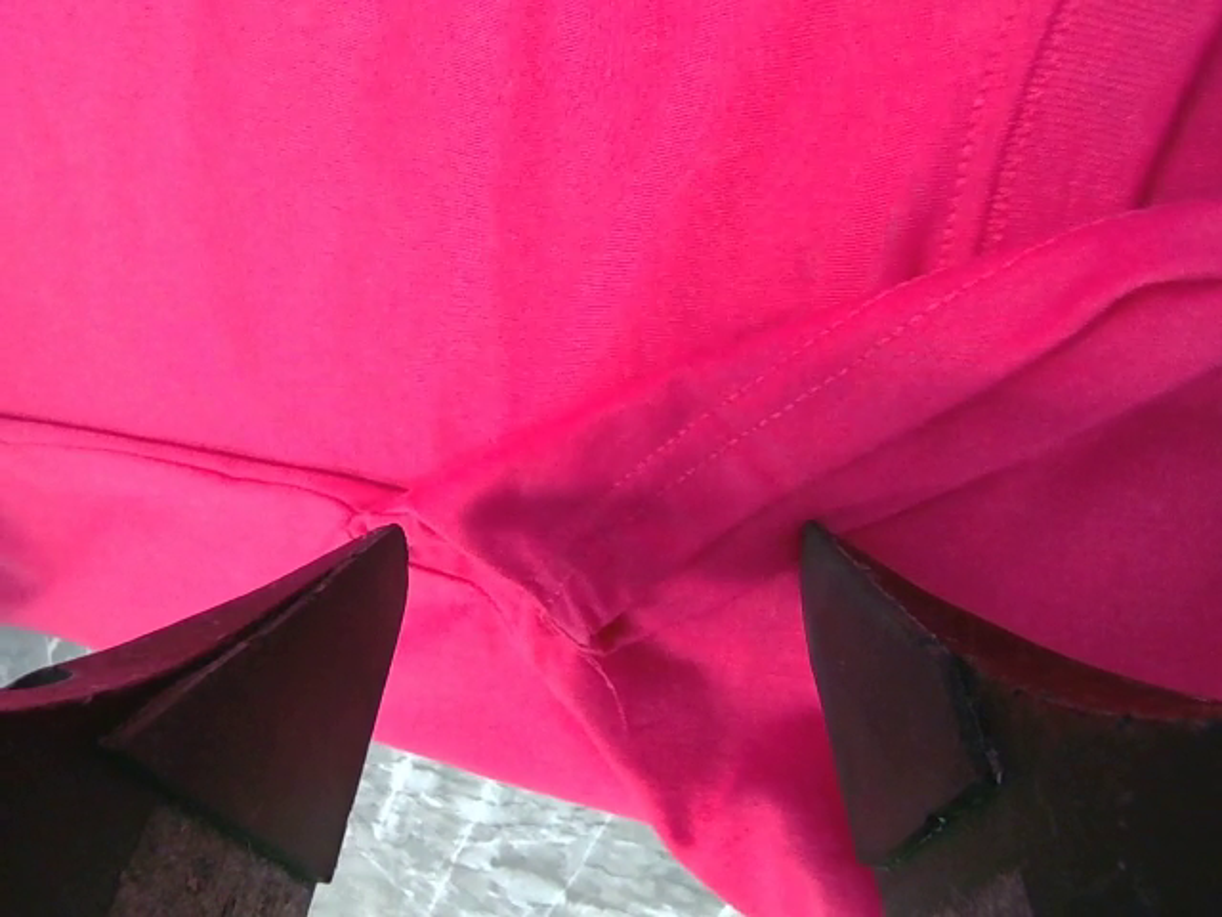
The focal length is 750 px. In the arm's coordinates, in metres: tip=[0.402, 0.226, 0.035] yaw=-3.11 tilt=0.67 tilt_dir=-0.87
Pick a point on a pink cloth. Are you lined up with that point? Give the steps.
Pink cloth: pixel (596, 295)
Spot straight below the gripper: (604, 543)
Gap right in the image ≈ -0.008 m
Gap up in the image ≈ 0.047 m
Image right, in the arm's axes = (cos(yaw), sin(yaw)) = (cos(-3.11), sin(-3.11)) = (-1.000, -0.032)
Image up, in the arm's axes = (-sin(yaw), cos(yaw)) = (0.032, -1.000)
Move = gap right × image right + gap up × image up = -0.008 × (-1.000, -0.032) + 0.047 × (0.032, -1.000) = (0.010, -0.047) m
Goal = tip + move = (0.402, 0.226) + (0.010, -0.047) = (0.412, 0.179) m
Distance to move = √(0.010² + (-0.047)²) = 0.048 m
Lined up (within 0.02 m)? 0.048 ≥ 0.02, so no
